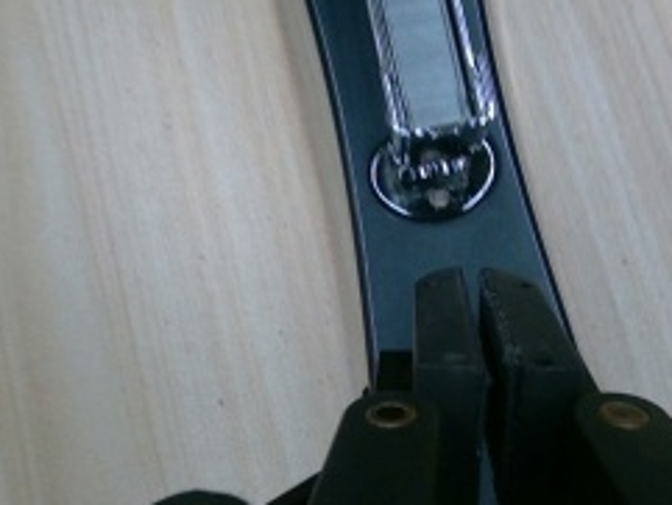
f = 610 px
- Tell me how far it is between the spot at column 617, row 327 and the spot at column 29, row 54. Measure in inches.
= 6.5
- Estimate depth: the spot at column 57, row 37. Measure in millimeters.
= 170
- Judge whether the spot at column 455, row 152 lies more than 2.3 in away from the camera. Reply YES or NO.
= YES.
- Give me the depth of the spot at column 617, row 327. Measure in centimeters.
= 14.2
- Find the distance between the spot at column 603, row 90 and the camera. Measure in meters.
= 0.152
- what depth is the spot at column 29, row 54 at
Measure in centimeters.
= 17.0
